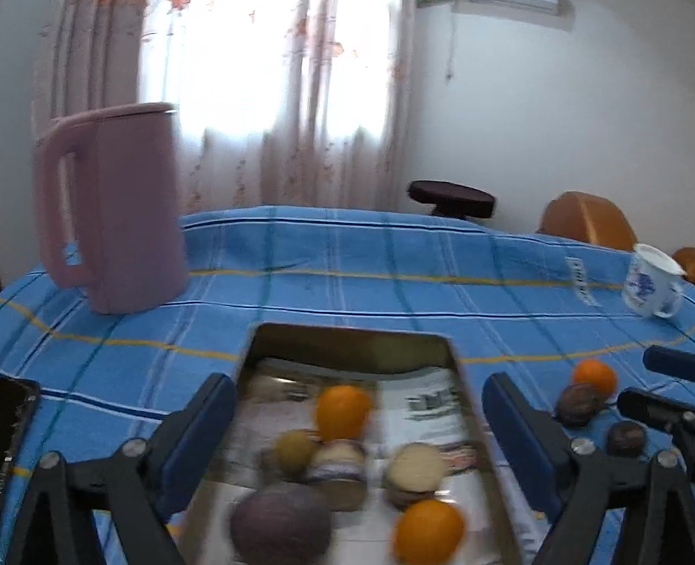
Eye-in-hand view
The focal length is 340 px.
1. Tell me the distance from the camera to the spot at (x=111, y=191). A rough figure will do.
26 centimetres
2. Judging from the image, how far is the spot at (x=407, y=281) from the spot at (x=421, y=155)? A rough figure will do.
235 centimetres
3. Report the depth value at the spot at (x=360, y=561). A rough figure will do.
13 centimetres
